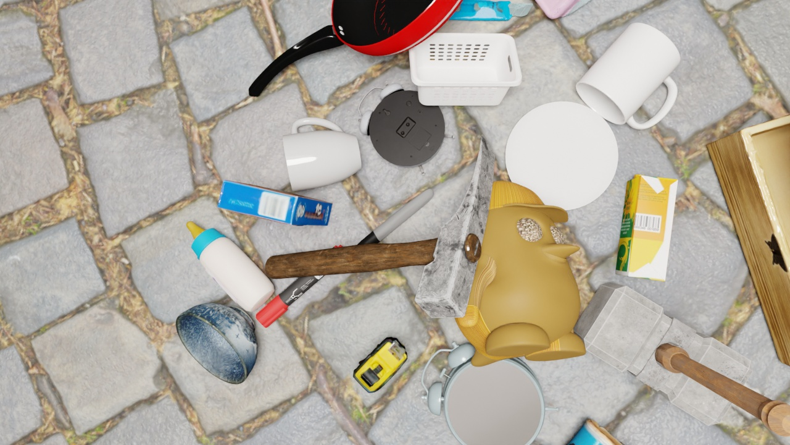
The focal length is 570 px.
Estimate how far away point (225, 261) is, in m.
0.711
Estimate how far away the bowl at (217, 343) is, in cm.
72.0
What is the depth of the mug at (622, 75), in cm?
67.1
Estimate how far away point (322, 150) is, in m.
0.686
